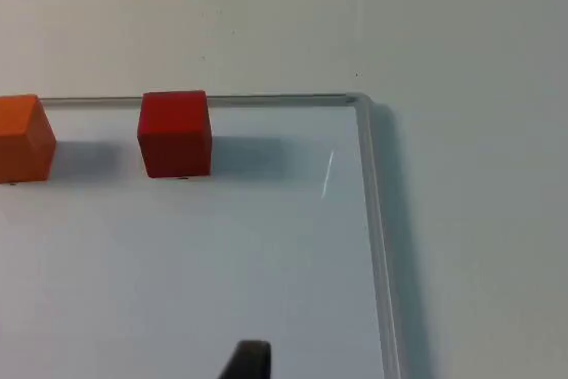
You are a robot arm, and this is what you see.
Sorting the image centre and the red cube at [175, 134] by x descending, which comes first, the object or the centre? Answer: the centre
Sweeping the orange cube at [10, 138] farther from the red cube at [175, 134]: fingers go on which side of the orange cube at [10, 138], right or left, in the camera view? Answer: right
